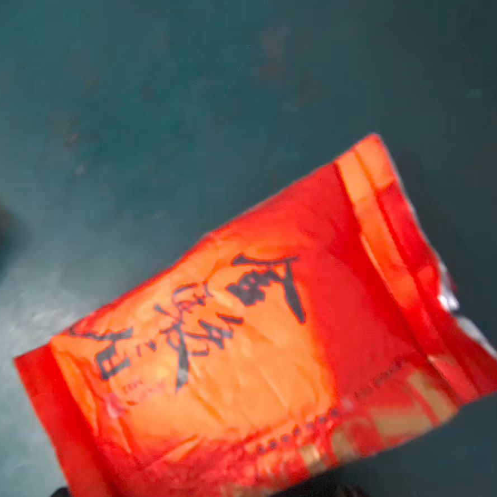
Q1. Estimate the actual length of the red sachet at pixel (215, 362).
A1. 91 millimeters

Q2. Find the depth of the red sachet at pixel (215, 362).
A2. 80 millimeters

